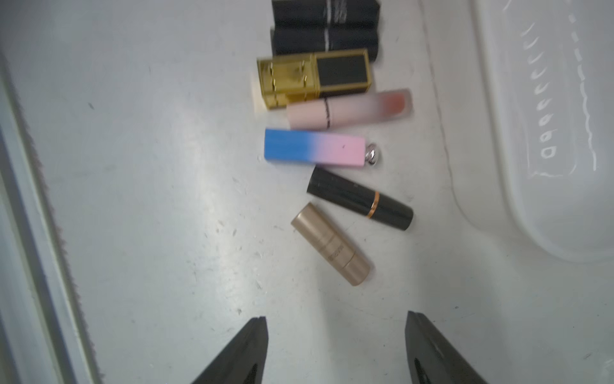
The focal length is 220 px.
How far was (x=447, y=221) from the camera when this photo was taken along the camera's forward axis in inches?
7.20

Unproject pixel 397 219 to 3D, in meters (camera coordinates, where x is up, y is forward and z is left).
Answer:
(-0.013, 0.160, -0.057)

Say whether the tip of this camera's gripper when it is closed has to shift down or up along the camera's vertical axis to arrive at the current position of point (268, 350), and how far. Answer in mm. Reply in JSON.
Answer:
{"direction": "down", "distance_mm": 57}

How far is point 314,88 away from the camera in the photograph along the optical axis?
149 millimetres

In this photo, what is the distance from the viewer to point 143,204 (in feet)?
0.51

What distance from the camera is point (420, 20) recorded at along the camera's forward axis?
0.18 m

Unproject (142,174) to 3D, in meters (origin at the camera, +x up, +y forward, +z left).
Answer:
(0.017, 0.155, 0.129)

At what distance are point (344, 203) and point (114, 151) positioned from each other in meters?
0.17

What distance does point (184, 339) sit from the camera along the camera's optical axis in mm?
157

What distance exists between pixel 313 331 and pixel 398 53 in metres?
0.22

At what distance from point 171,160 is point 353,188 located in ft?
0.45

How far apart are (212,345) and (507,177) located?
0.724 ft

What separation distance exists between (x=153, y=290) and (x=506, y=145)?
24.4cm

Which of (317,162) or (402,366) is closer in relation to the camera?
(317,162)

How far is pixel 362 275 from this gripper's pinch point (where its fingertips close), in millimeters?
68

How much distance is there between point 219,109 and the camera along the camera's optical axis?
162 millimetres

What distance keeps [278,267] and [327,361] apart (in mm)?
80

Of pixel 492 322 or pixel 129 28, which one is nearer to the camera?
pixel 129 28

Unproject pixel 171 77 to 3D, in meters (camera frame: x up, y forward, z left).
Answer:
(0.084, 0.158, 0.110)

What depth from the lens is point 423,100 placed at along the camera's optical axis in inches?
7.17

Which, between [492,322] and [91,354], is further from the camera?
[492,322]

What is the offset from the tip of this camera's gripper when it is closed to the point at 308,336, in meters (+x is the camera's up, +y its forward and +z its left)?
(-0.049, 0.073, 0.014)

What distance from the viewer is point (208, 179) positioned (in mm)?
160

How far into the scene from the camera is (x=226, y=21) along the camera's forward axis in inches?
6.42

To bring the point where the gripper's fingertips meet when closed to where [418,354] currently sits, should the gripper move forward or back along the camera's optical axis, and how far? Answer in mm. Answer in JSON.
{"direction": "back", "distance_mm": 20}
